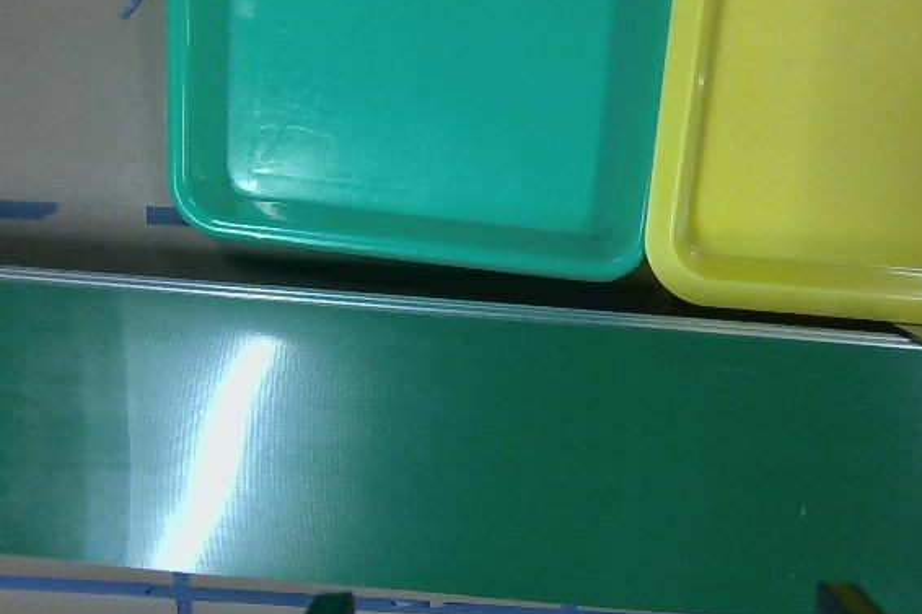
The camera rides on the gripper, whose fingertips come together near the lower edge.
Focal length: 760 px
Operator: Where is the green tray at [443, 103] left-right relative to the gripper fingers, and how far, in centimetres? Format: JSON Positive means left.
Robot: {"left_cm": 5.5}
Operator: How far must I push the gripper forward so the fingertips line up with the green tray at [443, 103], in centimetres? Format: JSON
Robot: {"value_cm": 25.4}
